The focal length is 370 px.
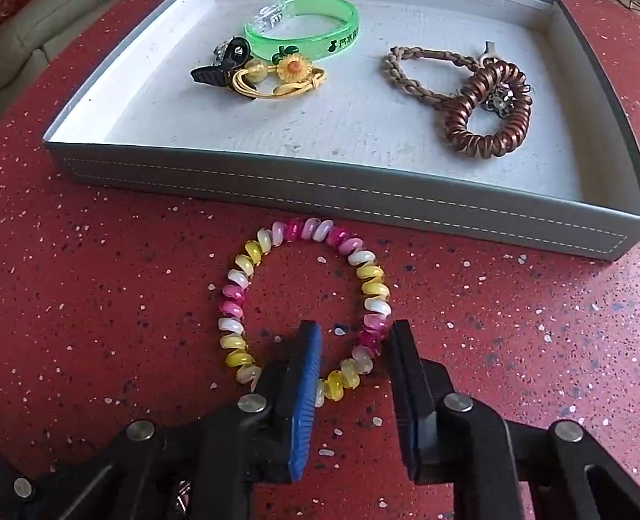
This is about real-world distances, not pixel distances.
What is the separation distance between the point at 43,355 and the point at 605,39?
1.525 feet

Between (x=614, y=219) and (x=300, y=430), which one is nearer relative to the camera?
(x=300, y=430)

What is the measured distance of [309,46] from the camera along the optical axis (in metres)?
0.186

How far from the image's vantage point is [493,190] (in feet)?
0.362

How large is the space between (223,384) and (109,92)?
0.601 ft

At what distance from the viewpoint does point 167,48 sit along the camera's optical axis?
8.75 inches

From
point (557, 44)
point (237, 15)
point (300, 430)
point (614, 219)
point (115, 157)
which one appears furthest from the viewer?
point (237, 15)

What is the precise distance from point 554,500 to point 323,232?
119 mm

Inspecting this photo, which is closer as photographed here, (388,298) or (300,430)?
(300,430)

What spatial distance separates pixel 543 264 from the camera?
13.5 cm

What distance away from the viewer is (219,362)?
5.14 inches

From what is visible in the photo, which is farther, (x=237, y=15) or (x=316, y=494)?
(x=237, y=15)

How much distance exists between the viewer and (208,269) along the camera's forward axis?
14.8 cm

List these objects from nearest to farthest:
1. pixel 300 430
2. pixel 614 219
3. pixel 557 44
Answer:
pixel 300 430, pixel 614 219, pixel 557 44

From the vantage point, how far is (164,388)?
0.417 ft

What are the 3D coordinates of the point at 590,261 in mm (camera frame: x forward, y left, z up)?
(132, -119, -2)

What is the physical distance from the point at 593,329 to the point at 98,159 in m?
0.230

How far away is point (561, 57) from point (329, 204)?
0.655 ft

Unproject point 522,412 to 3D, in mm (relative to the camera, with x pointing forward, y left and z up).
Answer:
(111, -71, -56)

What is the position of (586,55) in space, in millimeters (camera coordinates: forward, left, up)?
(154, -158, 122)

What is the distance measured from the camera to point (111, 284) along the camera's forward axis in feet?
0.487

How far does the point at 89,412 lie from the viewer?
0.406 ft

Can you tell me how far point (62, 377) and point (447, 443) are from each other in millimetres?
156
